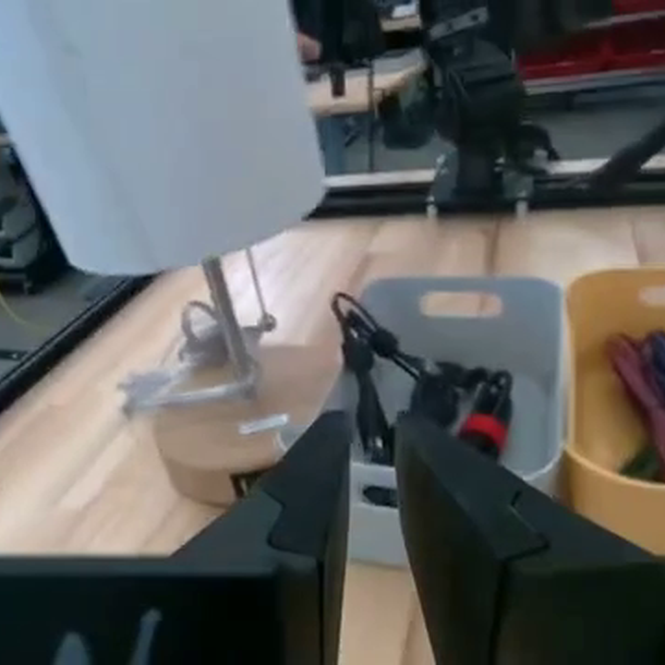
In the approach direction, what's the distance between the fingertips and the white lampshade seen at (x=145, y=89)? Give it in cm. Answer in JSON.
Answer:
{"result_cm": 18.1}
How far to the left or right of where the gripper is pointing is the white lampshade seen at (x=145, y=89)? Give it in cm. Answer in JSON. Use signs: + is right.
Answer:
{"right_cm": -8.7}
